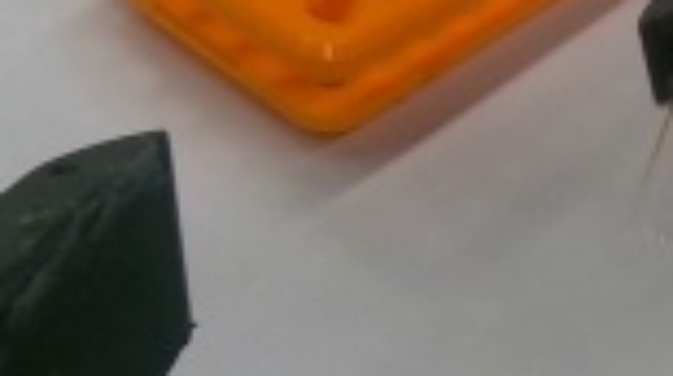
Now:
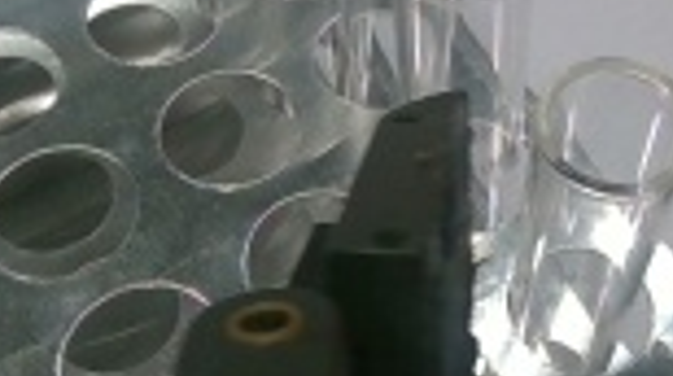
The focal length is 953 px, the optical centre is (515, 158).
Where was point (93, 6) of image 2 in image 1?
out of view
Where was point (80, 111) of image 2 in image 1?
out of view
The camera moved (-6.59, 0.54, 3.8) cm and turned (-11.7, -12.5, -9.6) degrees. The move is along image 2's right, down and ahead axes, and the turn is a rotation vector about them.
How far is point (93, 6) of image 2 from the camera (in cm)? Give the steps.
Same point in image 1: out of view, so can't triangulate
Depth ~ 13.4 cm
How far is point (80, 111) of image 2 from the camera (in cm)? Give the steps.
Same point in image 1: out of view, so can't triangulate
Depth ~ 12.5 cm
